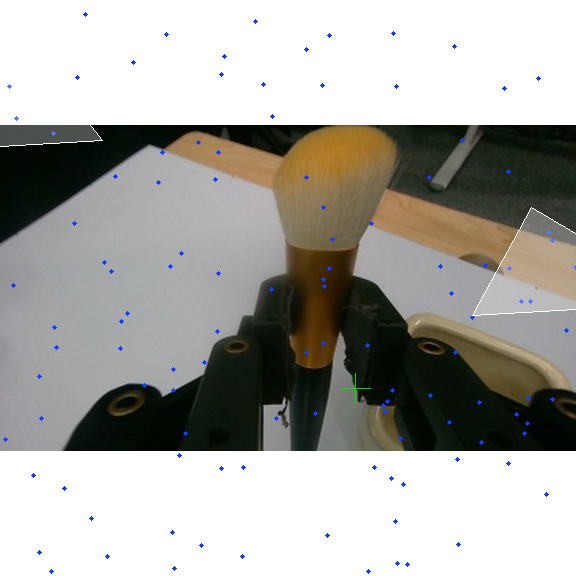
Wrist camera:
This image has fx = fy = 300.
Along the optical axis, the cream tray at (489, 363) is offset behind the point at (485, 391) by 0.108 meters.
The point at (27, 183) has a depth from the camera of 0.564 meters.
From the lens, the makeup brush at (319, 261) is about 0.085 meters away.
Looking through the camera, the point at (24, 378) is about 0.288 meters away.
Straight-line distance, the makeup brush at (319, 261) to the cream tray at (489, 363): 0.141 meters.
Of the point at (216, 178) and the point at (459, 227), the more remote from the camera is the point at (216, 178).
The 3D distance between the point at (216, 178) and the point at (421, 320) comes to 0.377 meters.
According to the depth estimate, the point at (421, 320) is 0.163 meters from the camera.
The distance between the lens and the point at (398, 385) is 0.076 meters.
